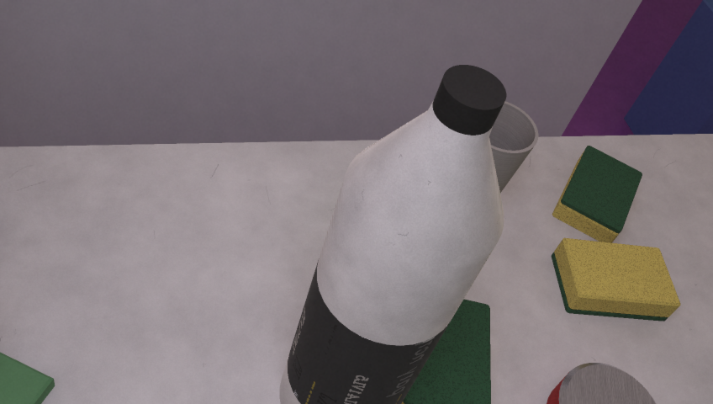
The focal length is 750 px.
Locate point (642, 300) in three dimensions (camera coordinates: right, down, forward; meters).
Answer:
(0.252, 0.087, 0.660)

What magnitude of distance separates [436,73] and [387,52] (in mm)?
105

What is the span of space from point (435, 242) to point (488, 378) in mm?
240

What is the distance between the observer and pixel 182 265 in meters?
0.612

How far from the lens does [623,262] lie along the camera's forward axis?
26.93 inches

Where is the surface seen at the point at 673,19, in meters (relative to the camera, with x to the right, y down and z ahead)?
(1.135, -0.651, 2.680)

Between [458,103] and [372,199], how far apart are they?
6.8 cm

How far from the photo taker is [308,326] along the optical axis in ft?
1.528

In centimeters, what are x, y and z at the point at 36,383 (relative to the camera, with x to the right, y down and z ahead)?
(-21.7, 12.3, 50.8)

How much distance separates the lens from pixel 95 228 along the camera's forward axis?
61.6 centimetres

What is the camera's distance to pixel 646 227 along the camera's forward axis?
0.763m

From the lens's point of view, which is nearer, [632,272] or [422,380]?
[422,380]

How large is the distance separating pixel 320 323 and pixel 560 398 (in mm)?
231

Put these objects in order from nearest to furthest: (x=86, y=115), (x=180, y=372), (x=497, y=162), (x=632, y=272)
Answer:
(x=180, y=372), (x=497, y=162), (x=632, y=272), (x=86, y=115)

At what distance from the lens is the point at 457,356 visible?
0.572m

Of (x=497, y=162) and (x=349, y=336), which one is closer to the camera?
(x=349, y=336)

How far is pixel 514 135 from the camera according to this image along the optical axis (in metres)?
0.667

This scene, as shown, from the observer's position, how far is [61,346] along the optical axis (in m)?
0.544

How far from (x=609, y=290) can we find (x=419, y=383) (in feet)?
0.699

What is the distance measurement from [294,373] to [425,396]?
102mm

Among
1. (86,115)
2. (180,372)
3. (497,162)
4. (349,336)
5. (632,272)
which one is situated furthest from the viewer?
(86,115)

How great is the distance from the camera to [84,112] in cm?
109.8
